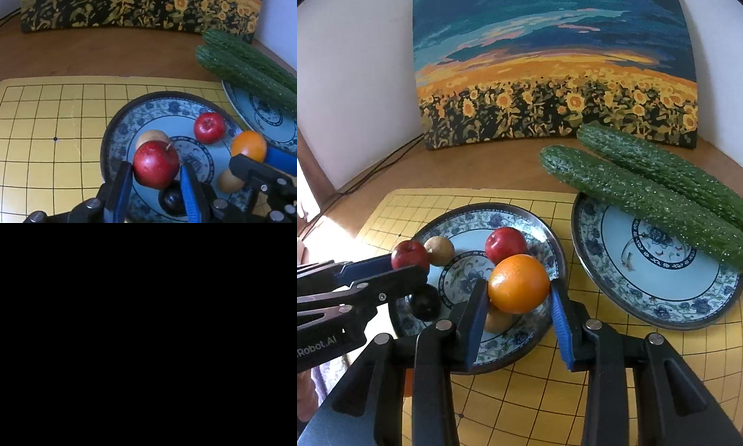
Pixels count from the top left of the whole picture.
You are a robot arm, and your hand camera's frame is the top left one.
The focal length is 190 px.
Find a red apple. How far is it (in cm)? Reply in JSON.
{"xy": [155, 163], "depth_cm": 10.7}
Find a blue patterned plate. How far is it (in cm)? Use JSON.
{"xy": [116, 130], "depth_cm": 15.6}
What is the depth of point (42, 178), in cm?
12.6
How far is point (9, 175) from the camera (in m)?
0.12
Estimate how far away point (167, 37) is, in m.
0.31
